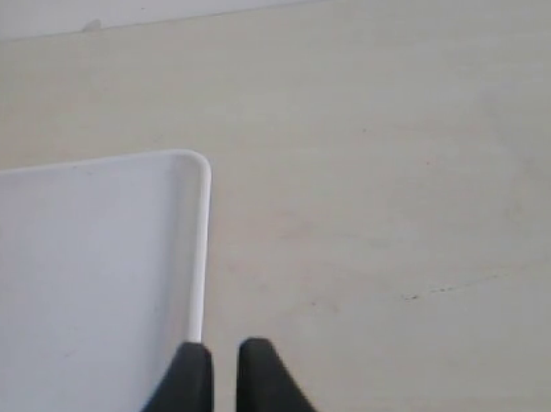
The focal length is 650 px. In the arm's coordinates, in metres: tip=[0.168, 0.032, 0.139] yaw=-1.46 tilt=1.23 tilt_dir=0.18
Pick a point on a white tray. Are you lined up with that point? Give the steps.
White tray: pixel (16, 361)
Going straight down, the gripper lands: below the image
Error right in the image ~ -0.140 m
Error up in the image ~ 0.147 m
Image right, in the arm's axes = (cos(yaw), sin(yaw)) = (cos(-1.46), sin(-1.46)) = (0.111, -0.994)
Image up, in the arm's axes = (-sin(yaw), cos(yaw)) = (0.994, 0.111)
Move = error right * image right + error up * image up = -0.140 * (0.111, -0.994) + 0.147 * (0.994, 0.111) = (0.131, 0.155) m
New position = tip + move = (0.168, 0.032) + (0.131, 0.155) = (0.299, 0.187) m
Length of the move = sqrt(0.131**2 + 0.155**2) = 0.203 m
Lined up (within 0.02 m)? 0.203 >= 0.02, so no
